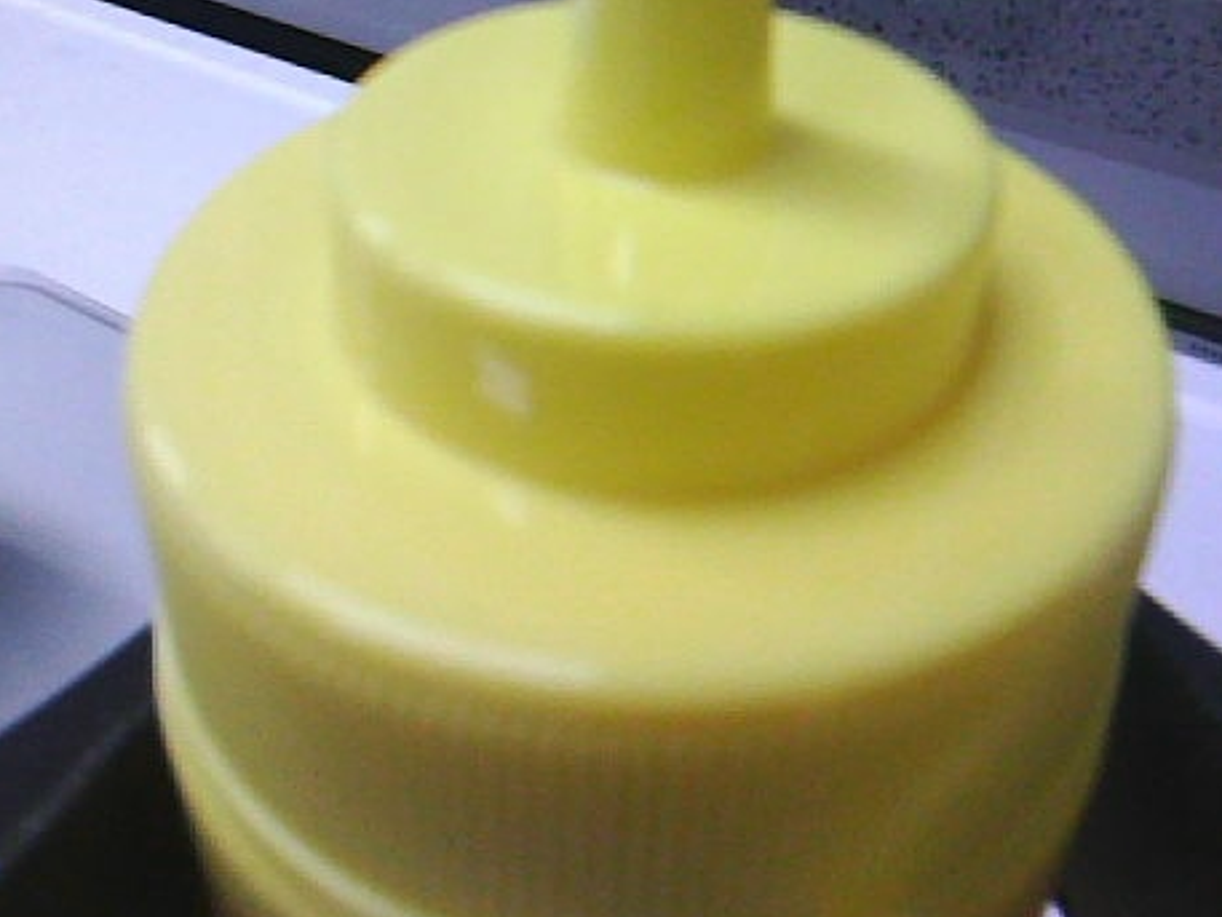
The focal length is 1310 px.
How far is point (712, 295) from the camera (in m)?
0.061
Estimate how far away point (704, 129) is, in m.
0.066
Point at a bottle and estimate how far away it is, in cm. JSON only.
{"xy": [651, 426], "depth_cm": 6.1}
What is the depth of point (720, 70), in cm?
6.5
